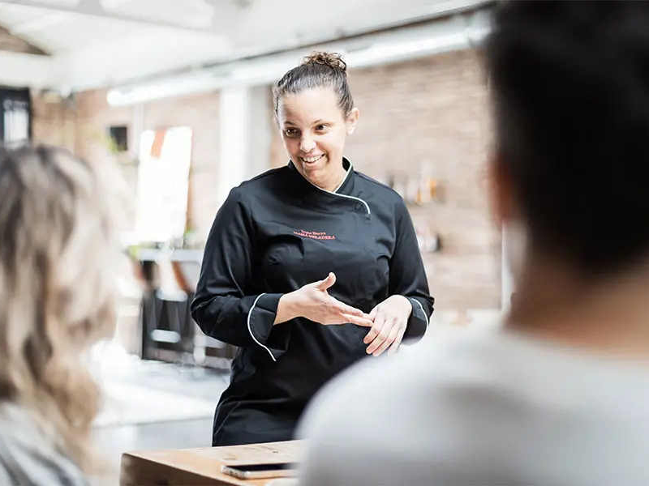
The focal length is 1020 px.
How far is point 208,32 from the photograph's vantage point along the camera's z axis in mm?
10778

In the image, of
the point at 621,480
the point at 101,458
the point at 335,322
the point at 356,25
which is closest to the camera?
the point at 621,480

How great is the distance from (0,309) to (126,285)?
0.18 m

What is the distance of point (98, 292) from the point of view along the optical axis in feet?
4.47

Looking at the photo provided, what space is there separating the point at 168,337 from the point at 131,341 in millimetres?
1545

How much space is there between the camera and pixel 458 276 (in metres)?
9.37

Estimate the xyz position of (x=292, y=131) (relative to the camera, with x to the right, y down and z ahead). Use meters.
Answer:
(-0.08, -0.29, 2.67)

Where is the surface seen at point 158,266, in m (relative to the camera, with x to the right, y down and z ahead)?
(-1.90, 0.26, 11.71)

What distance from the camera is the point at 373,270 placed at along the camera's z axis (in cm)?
266

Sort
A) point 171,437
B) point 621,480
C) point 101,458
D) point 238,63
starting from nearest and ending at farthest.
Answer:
point 621,480
point 101,458
point 171,437
point 238,63

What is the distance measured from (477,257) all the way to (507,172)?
8497 millimetres

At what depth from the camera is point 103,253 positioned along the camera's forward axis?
136 cm

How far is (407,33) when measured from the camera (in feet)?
28.9

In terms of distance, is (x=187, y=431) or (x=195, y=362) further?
(x=195, y=362)

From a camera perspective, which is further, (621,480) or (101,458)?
(101,458)

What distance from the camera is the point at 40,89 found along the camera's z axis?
14010 millimetres

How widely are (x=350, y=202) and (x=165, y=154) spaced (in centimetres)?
1065

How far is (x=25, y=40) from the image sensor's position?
1313 cm

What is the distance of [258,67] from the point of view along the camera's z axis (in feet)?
34.5

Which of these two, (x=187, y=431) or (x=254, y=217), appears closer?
(x=254, y=217)

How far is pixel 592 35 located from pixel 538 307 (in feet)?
0.68

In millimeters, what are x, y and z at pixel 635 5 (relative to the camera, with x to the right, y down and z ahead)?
(226, -173, 748)

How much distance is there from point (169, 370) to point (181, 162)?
289 centimetres
